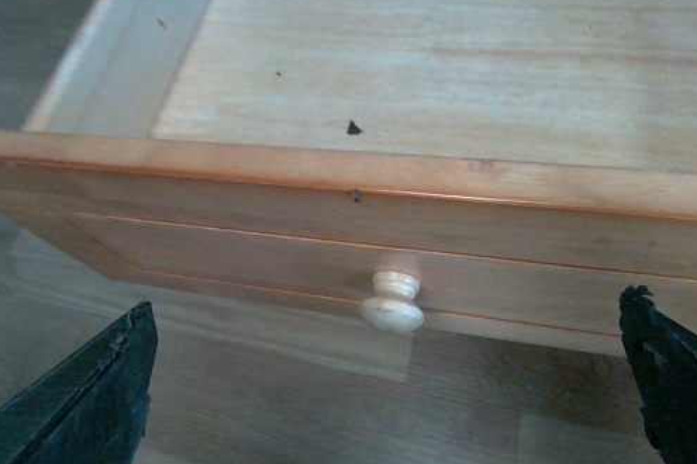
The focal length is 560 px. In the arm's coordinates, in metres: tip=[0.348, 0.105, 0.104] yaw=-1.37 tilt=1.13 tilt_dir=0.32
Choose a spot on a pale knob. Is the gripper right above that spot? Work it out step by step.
Pale knob: at (393, 311)
Spot straight below the gripper: (445, 454)
Gap right in the image ≈ -0.011 m
Gap up in the image ≈ 0.041 m
Image right, in the arm's axes = (cos(yaw), sin(yaw)) = (cos(-1.37), sin(-1.37)) = (0.199, -0.980)
Image up, in the arm's axes = (-sin(yaw), cos(yaw)) = (0.980, 0.199)
Move = gap right × image right + gap up × image up = -0.011 × (0.199, -0.980) + 0.041 × (0.980, 0.199) = (0.038, 0.019) m
Goal = tip + move = (0.348, 0.105) + (0.038, 0.019) = (0.386, 0.124) m
Length of the move = √(0.038² + 0.019²) = 0.042 m
Lined up (within 0.02 m)? 0.042 ≥ 0.02, so no
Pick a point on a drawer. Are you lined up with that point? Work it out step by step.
Drawer: at (487, 68)
Spot straight below the gripper: (445, 454)
Gap right in the image ≈ 0.044 m
Gap up in the image ≈ 0.193 m
Image right, in the arm's axes = (cos(yaw), sin(yaw)) = (cos(-1.37), sin(-1.37)) = (0.199, -0.980)
Image up, in the arm's axes = (-sin(yaw), cos(yaw)) = (0.980, 0.199)
Move = gap right × image right + gap up × image up = 0.044 × (0.199, -0.980) + 0.193 × (0.980, 0.199) = (0.198, -0.005) m
Goal = tip + move = (0.348, 0.105) + (0.198, -0.005) = (0.546, 0.100) m
Length of the move = √(0.198² + (-0.005)²) = 0.198 m
Lined up (within 0.02 m)? 0.198 ≥ 0.02, so no
